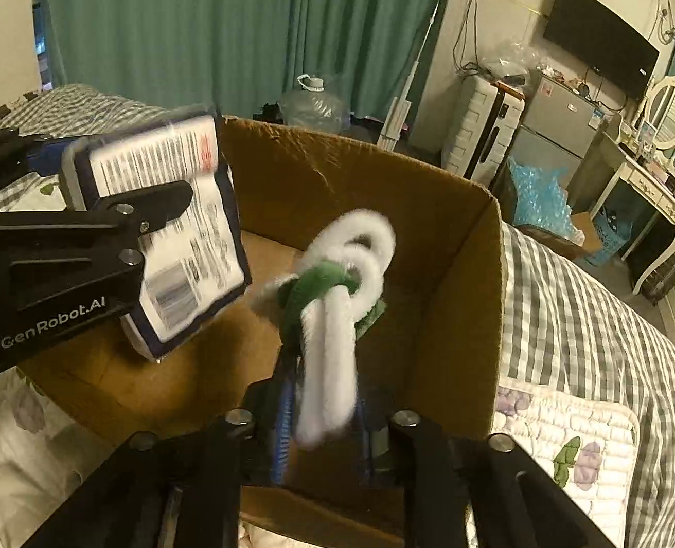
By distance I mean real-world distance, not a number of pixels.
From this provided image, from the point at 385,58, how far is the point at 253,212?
6.319 feet

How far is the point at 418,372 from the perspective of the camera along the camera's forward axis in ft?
0.639

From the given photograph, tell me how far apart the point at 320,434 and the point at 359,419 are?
0.45 inches

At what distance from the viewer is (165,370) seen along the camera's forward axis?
186 mm

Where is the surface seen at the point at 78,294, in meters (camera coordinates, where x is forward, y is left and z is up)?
(0.064, 0.069, -0.005)

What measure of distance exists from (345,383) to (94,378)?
19.2 cm

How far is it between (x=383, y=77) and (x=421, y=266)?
194.1cm

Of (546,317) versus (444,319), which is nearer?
(444,319)

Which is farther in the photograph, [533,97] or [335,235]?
[533,97]

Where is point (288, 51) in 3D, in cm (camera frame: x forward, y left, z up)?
(166.2, 29.7, 144.0)

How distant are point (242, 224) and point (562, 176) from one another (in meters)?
1.706

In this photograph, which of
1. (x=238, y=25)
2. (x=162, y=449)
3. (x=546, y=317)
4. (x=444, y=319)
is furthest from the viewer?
(x=238, y=25)

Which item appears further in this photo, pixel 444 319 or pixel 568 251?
pixel 568 251

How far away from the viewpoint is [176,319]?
14.6cm

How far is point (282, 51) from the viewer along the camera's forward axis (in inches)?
64.28

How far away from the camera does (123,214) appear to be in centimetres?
9.3

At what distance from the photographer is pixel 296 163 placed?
0.639ft

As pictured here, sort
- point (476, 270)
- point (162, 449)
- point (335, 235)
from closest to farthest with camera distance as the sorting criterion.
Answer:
point (162, 449), point (335, 235), point (476, 270)

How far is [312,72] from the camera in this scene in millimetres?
1787

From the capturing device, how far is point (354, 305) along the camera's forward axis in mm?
117

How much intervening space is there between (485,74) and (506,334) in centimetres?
154.9

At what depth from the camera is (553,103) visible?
3.563ft

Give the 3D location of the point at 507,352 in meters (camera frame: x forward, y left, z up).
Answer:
(0.234, -0.143, -0.065)
